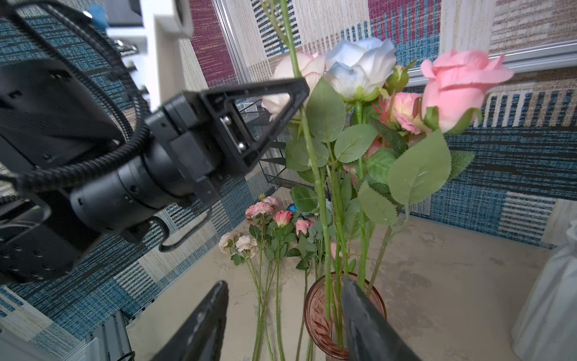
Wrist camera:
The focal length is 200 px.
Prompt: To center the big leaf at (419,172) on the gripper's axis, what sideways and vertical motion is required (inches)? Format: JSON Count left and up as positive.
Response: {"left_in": -4.6, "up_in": 0.5}

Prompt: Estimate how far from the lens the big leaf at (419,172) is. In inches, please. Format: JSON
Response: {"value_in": 7.1}

